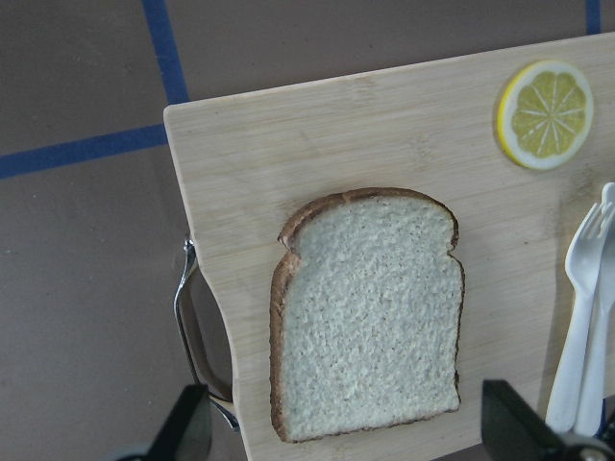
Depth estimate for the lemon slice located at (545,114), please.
24.1 cm
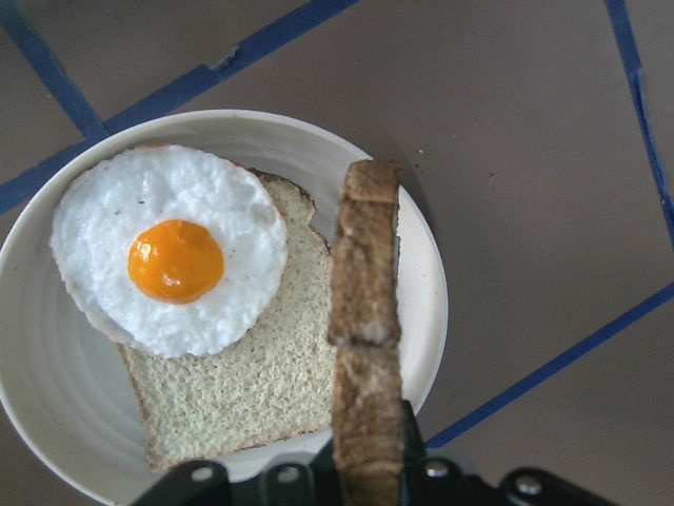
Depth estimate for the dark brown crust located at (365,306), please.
10.9 cm
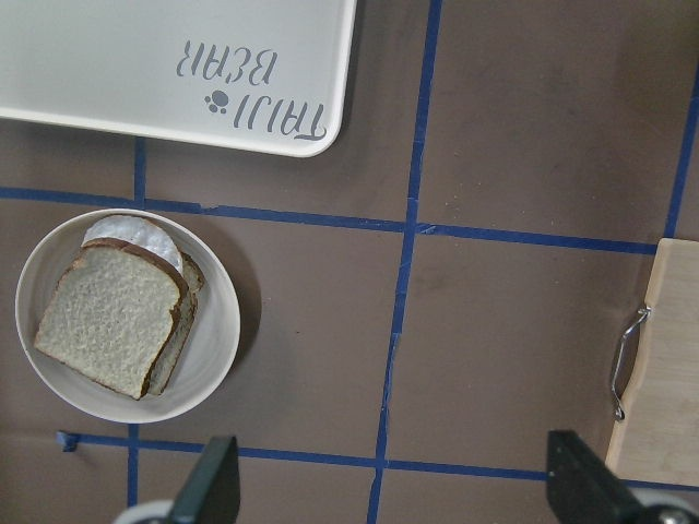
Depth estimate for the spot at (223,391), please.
49.0 cm
